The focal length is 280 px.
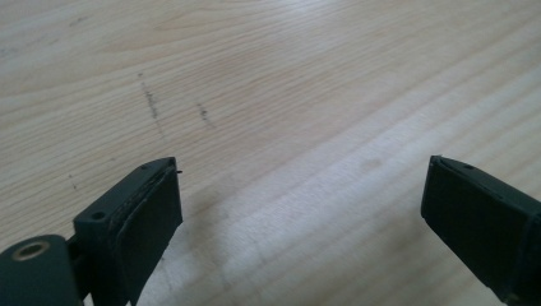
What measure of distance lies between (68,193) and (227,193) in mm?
69

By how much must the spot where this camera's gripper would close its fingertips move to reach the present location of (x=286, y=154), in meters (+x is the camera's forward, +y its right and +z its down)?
(0.008, -0.003, -0.007)

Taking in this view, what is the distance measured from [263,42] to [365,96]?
0.060m

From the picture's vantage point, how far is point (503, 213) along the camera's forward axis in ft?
0.214

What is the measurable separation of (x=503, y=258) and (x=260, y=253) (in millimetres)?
73

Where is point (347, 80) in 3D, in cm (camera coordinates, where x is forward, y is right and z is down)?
(13.5, 3.7, -3.5)

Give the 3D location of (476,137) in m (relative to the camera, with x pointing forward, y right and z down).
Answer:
(0.121, 0.091, -0.007)

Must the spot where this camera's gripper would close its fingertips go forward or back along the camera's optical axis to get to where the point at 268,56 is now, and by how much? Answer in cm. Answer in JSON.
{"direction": "forward", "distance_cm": 2.9}

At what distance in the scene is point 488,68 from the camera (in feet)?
0.443

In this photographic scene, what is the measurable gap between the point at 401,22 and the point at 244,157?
11.3cm

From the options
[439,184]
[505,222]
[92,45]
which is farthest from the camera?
[92,45]

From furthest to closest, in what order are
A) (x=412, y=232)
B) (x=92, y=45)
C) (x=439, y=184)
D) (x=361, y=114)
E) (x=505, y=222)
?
(x=92, y=45)
(x=361, y=114)
(x=412, y=232)
(x=439, y=184)
(x=505, y=222)

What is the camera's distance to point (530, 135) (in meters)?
0.121

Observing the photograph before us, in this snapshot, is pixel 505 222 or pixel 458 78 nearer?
pixel 505 222

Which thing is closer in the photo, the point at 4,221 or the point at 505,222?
the point at 505,222

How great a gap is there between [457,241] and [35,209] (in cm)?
15.7

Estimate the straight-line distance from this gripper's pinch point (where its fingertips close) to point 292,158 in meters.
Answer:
0.008

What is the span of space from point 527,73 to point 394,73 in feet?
0.208

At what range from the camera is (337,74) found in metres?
0.137

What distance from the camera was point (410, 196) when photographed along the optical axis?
0.369 feet

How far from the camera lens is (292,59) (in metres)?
0.141

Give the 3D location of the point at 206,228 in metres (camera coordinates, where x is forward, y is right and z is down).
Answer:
(0.110, -0.026, 0.030)

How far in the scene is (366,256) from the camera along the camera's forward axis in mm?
104

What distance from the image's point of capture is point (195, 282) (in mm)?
103

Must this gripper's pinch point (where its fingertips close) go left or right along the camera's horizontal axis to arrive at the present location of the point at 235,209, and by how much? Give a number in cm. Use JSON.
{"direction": "left", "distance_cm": 2.4}

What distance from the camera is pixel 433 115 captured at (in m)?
0.126

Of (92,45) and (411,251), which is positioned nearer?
(411,251)
